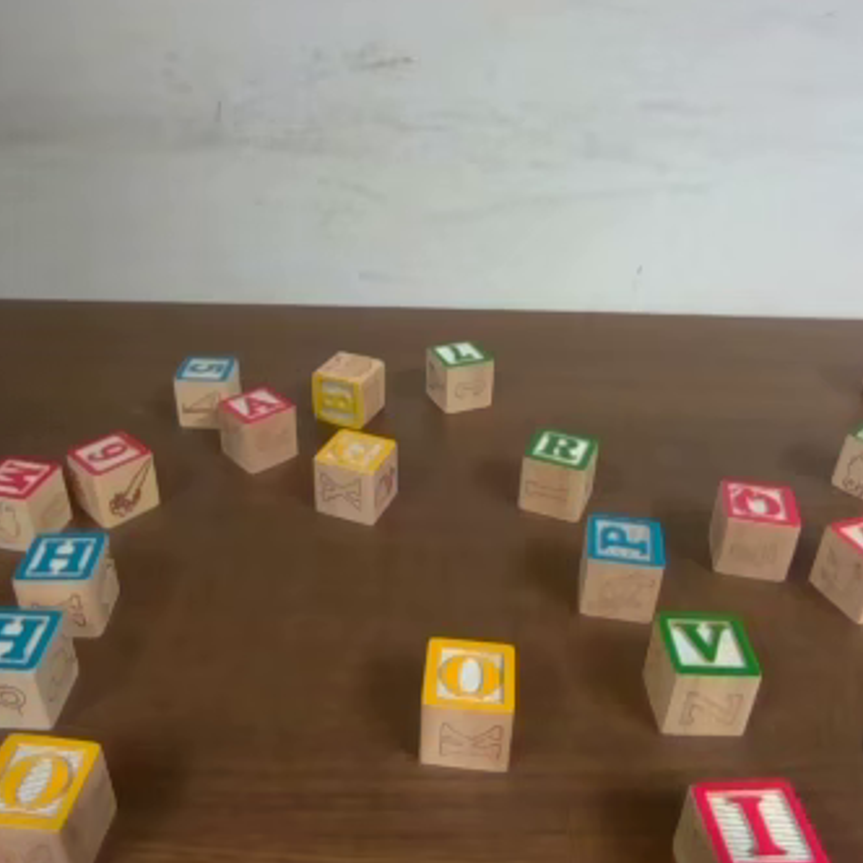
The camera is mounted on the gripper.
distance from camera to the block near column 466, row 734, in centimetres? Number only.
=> 28.0
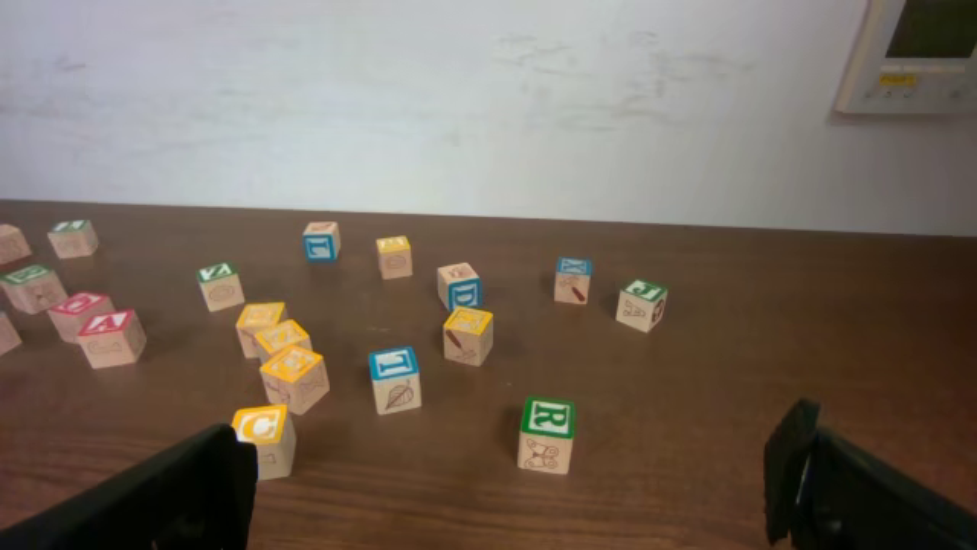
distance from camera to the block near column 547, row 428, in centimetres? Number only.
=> 28.4
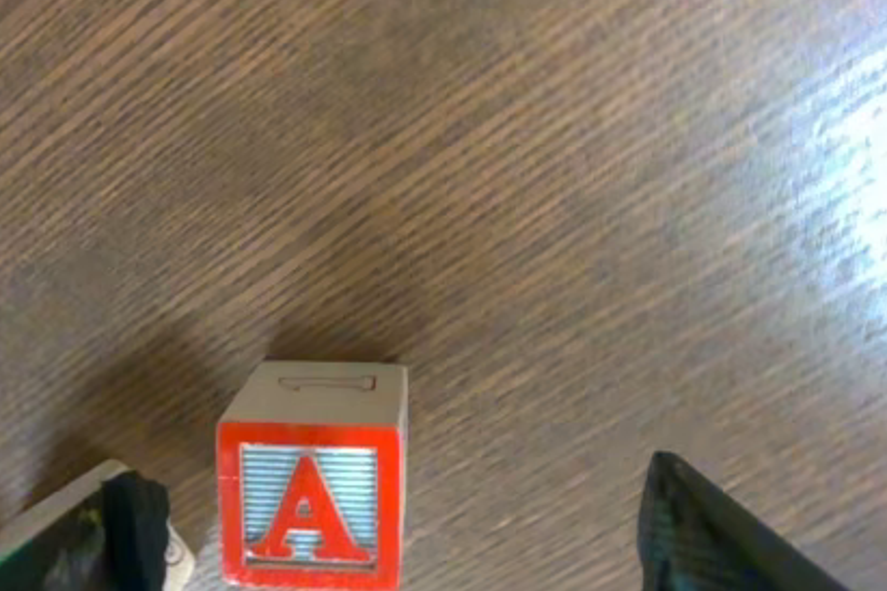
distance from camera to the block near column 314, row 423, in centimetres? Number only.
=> 11.2
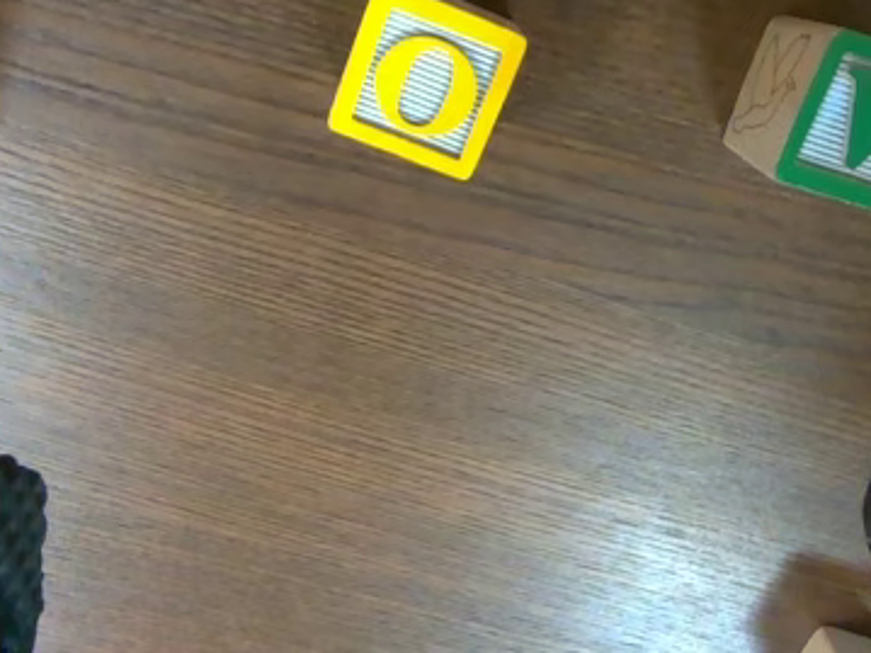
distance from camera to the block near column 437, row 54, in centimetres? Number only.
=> 14.7
